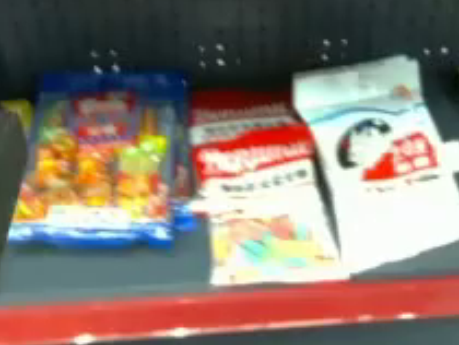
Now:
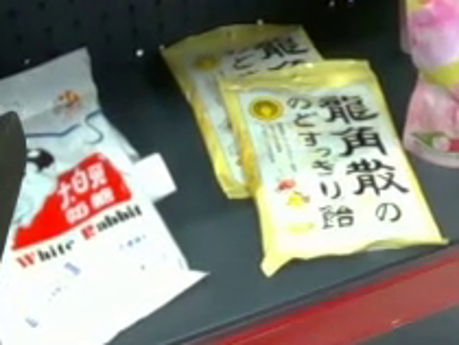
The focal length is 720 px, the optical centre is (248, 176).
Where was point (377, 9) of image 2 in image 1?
out of view
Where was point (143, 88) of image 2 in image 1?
[441, 92]
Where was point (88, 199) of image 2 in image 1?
[412, 161]
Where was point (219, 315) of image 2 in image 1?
out of view
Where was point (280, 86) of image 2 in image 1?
out of view
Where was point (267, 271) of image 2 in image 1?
out of view
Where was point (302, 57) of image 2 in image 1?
out of view
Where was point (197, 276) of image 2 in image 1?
out of view
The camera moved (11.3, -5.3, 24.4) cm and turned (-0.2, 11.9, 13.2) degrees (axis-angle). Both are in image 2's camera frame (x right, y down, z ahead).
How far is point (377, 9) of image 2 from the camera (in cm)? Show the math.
In image 1: out of view, so can't triangulate
Depth ~ 69.8 cm
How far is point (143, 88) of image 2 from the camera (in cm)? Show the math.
In image 1: (441, 92)
Lens distortion: small
With the camera's turn undone = (441, 92) rotated by (0.2, -11.9, -13.2) degrees = (265, 68)
Disparity in x = 265 - 143 = 122 px
Pixels from centre = 265 - 248 = 17 px
Depth = (focal length * move right - pixels from centre * move ahead) / disparity = (720 * 11.3 - 17 * 24.4) / 122 = (8136 - 414.8) / 122 = 7721.2 / 122 = 63.3 cm
